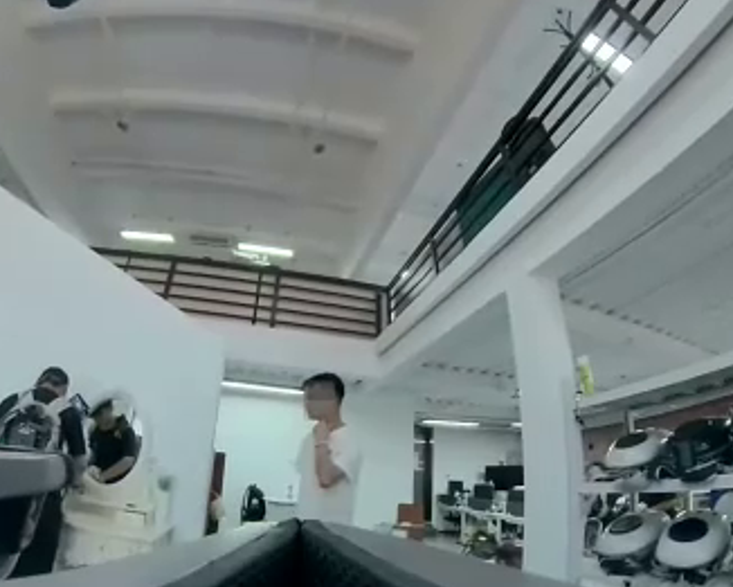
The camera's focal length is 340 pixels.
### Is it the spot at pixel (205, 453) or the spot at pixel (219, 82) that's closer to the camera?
the spot at pixel (205, 453)

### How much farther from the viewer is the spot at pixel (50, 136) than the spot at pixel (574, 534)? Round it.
~10 feet

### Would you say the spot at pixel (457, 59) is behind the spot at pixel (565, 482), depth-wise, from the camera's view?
yes

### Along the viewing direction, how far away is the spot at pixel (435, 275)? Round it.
~13 feet

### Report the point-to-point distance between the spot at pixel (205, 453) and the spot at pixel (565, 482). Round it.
~7 feet

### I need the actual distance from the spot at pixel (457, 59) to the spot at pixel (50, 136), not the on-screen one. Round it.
~22 feet

